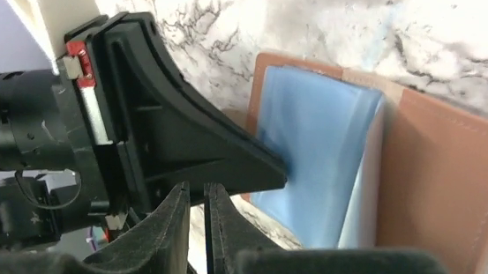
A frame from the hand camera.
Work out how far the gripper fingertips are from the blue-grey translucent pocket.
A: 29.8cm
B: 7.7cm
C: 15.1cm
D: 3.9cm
B
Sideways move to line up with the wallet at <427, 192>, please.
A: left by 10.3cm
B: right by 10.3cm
B
